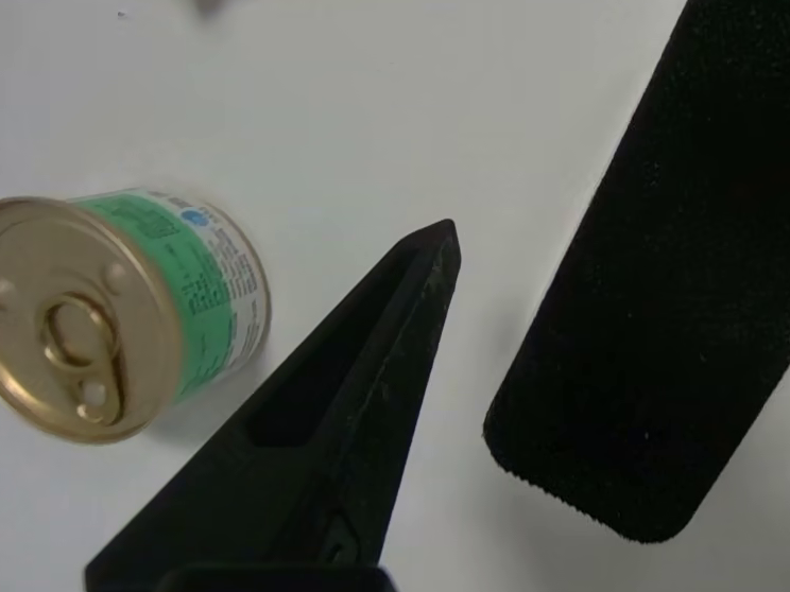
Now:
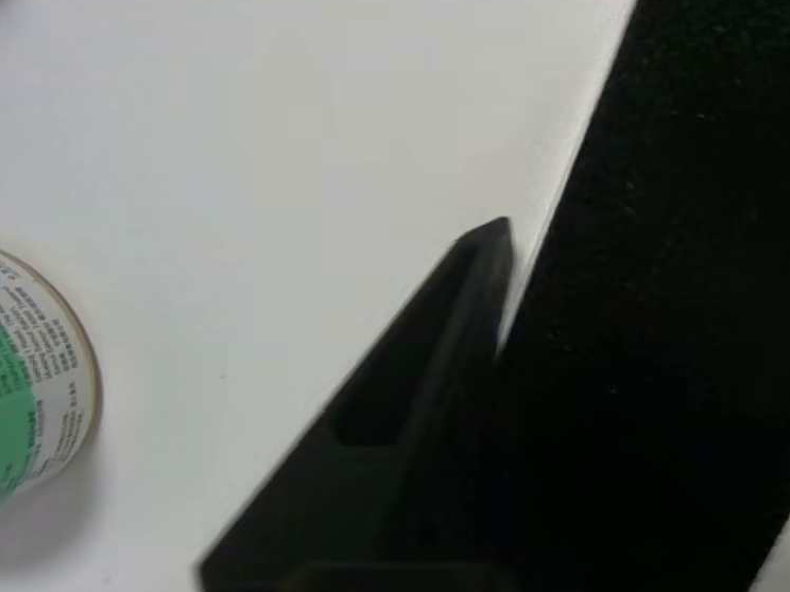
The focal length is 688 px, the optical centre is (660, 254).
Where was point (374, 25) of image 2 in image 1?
[486, 38]
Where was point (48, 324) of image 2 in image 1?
[239, 257]
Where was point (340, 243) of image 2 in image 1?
[453, 204]
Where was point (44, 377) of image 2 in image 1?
[237, 295]
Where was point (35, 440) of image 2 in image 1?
[231, 342]
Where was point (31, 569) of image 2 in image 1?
hidden
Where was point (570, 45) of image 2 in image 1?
[635, 57]
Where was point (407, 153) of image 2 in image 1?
[507, 137]
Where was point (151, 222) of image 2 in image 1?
[313, 182]
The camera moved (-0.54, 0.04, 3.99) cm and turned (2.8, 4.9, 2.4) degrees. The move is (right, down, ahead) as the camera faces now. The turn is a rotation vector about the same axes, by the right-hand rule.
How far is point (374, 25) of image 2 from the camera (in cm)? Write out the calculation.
Same point in image 1: (486, 38)
Lens distortion: small
Corrected for the turn = (486, 38) rotated by (-2.8, -4.9, -2.4) degrees = (416, 78)
Parallax in y = 78 - 25 = 53 px
Pixels from centre = 78 - 254 = -176 px
Depth = (focal length × move down - pixels from centre × move ahead) / parallax = (688 × 0.04 - (-176) × 3.99) / 53 = (27.52 - (-702.24)) / 53 = 729.76 / 53 = 13.8 cm
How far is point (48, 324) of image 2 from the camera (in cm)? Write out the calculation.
Same point in image 1: (239, 257)
Lens distortion: too large to triangulate
Estimated depth ≈ 15.2 cm
